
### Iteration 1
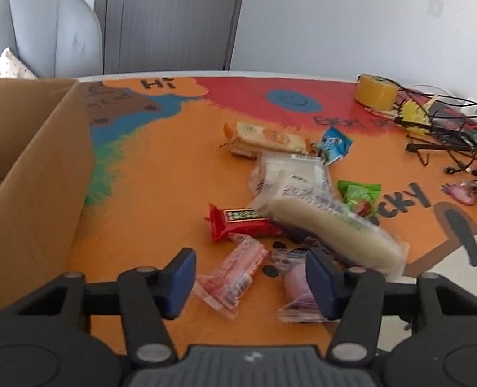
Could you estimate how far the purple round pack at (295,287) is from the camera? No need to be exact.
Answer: 0.21 metres

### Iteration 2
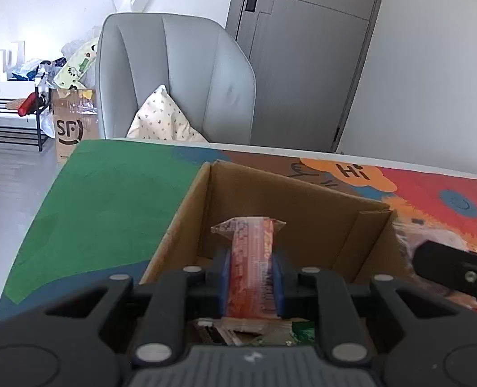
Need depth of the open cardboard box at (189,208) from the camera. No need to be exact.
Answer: 0.21 metres
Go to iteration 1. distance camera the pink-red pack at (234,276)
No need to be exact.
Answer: 0.21 metres
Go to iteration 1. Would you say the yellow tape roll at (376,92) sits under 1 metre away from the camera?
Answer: Yes
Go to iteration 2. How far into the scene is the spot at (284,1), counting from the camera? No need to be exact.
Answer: 1.62 metres
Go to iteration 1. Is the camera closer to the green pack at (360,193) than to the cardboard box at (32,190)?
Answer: No
